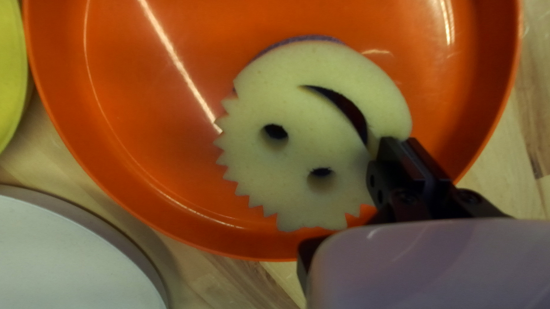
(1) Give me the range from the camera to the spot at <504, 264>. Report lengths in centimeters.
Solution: 6.7
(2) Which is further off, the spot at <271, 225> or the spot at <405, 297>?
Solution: spot at <271, 225>
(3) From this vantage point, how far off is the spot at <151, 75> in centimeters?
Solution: 18.5
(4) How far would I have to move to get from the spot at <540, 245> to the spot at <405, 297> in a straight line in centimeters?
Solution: 3.8
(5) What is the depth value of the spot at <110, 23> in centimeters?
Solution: 17.1
